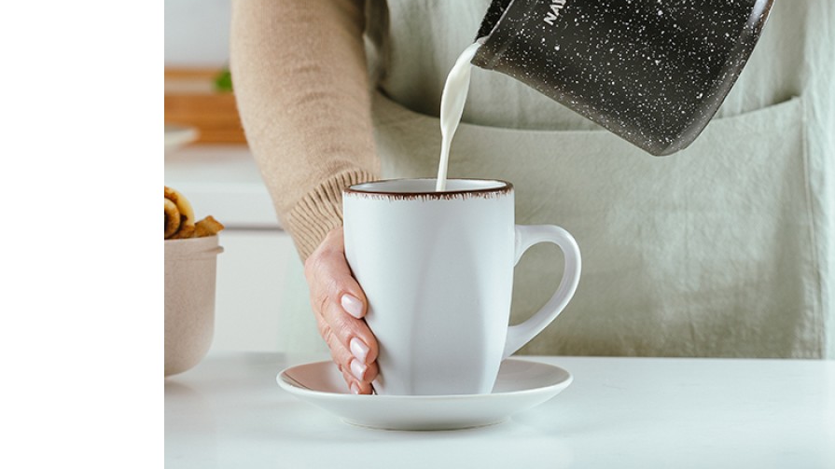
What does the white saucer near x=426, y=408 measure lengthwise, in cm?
14.5
